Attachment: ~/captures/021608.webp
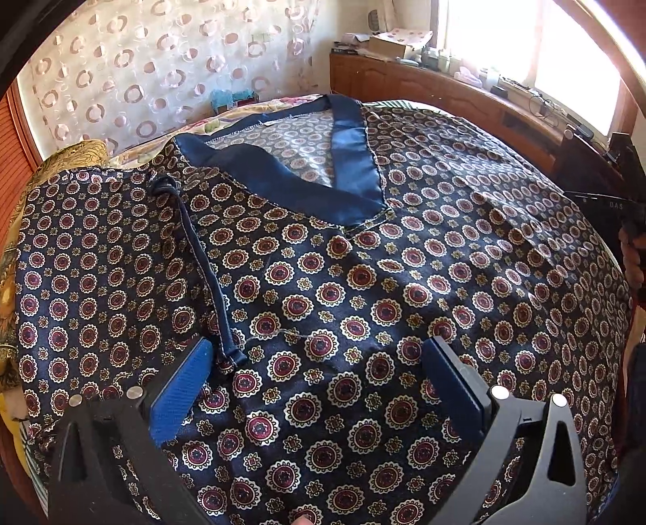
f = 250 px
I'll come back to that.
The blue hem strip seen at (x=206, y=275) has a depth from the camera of 12.3cm.
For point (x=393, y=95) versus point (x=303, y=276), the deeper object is point (x=393, y=95).
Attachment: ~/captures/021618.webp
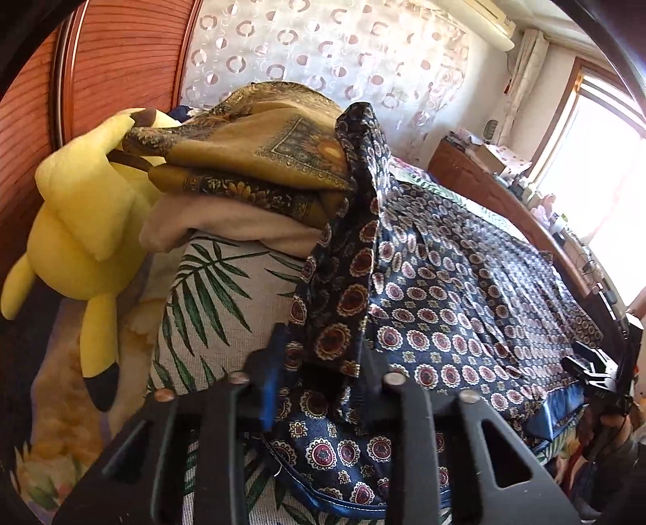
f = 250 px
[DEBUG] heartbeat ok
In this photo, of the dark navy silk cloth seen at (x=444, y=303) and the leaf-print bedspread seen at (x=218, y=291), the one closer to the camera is the leaf-print bedspread.
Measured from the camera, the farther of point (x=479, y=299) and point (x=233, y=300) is point (x=479, y=299).
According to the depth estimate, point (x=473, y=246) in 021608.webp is 14.2cm from the camera.
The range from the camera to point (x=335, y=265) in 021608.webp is 13.4cm.
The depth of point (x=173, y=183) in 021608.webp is 16.9cm.
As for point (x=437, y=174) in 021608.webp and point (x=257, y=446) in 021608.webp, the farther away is point (x=437, y=174) in 021608.webp.
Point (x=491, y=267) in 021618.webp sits 24.5cm from the camera.
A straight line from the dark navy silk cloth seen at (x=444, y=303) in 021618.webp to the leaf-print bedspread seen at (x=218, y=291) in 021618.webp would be 15.9cm long.
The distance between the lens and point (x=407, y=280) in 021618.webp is 18.3cm.
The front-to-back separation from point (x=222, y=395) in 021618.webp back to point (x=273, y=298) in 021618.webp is 7.0cm.
